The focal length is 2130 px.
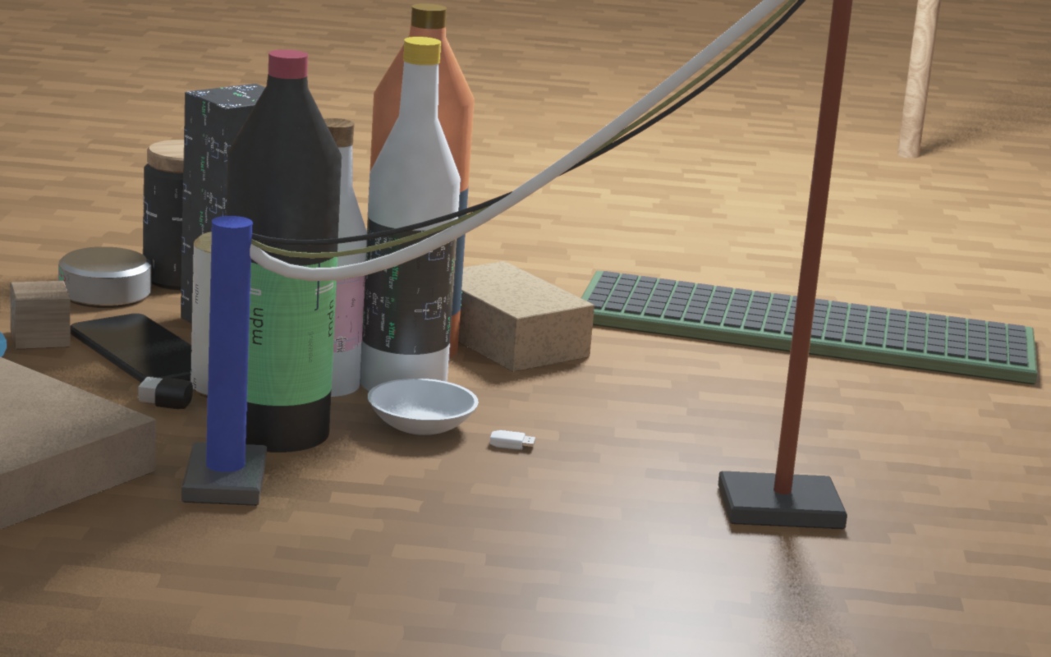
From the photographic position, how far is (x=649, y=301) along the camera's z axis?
2049mm

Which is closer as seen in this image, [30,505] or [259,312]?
[30,505]

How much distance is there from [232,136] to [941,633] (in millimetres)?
766

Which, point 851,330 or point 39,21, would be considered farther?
point 39,21

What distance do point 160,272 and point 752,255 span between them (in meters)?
0.640

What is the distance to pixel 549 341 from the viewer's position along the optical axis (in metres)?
1.905

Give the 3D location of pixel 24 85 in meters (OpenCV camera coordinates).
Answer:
(-0.646, -0.313, 2.740)

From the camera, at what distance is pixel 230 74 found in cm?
288.3

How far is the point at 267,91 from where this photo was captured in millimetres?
1620

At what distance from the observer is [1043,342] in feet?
6.805

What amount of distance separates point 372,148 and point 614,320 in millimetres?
308

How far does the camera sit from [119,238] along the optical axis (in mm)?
2170

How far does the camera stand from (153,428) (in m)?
1.618

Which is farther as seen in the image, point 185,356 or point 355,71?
point 355,71

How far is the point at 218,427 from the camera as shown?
1592mm

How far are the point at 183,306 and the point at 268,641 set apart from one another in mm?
623

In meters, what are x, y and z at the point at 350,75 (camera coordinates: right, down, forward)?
(-0.241, -0.347, 2.925)
